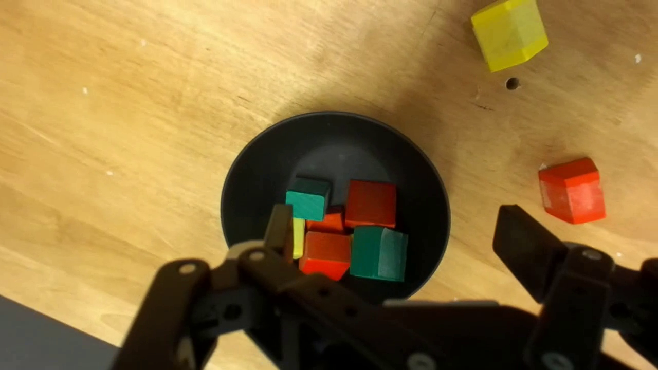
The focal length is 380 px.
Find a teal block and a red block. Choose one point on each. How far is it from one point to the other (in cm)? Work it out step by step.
Teal block: pixel (307, 194), depth ≈ 30.3 cm
Red block: pixel (371, 196), depth ≈ 31.5 cm
Offset across the image ≈ 5.3 cm
Depth offset = 31.5 - 30.3 = 1.2 cm
Straight-line distance = sqrt(offset across the image^2 + depth offset^2) = sqrt(5.3^2 + 1.2^2) = 5.4 cm
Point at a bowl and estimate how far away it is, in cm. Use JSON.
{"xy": [336, 147], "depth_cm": 32.2}
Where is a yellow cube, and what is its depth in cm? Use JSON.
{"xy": [508, 26], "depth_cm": 24.4}
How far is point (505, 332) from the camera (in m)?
0.09
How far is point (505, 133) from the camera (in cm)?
30.6
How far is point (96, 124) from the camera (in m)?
0.34
